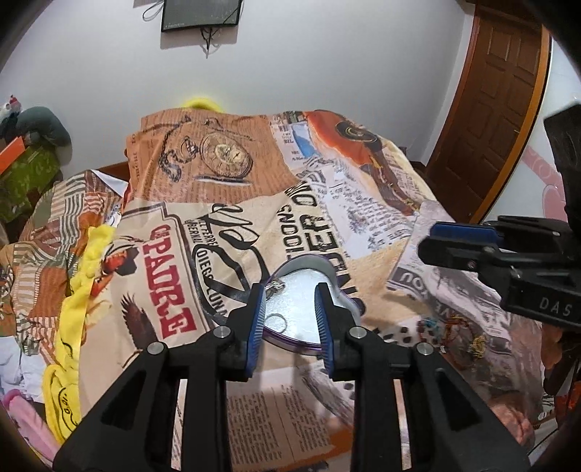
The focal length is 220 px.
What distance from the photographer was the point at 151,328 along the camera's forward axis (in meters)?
0.17

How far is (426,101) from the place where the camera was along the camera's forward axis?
1437 mm

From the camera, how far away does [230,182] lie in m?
0.45

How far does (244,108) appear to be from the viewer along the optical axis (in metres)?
1.16

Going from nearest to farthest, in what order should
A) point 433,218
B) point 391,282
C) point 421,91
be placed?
point 391,282 → point 433,218 → point 421,91

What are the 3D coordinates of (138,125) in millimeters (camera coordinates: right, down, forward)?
(-889, -635, 960)

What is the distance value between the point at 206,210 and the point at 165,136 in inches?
7.75

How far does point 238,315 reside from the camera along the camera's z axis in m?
0.09

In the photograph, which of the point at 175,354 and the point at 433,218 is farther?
the point at 433,218

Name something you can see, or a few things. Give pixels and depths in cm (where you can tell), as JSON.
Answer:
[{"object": "heart-shaped purple-rimmed tray", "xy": [347, 298]}, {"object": "stone-set ring", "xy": [275, 285]}, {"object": "wooden door", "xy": [490, 102]}, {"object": "yellow cloth", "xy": [78, 287]}, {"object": "plain ring", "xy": [277, 320]}, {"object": "printed bedspread", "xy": [218, 225], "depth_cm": 30.5}]

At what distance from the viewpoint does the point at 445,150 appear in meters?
1.62

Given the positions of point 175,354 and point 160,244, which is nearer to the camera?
point 175,354

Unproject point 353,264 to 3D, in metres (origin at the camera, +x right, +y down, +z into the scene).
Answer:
(0.079, 0.039, 0.273)

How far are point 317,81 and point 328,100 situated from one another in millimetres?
163

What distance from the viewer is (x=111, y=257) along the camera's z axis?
204 mm

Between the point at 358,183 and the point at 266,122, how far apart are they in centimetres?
41.5

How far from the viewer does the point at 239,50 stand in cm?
88.0

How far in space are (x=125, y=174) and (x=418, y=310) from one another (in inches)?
34.55
